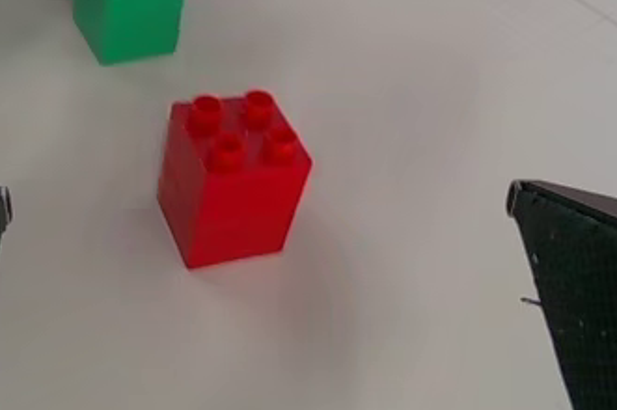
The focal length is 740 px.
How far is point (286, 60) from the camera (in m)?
0.297
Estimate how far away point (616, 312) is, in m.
0.078
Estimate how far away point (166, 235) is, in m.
0.220
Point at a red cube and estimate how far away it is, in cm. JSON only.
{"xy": [233, 159], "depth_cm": 19.0}
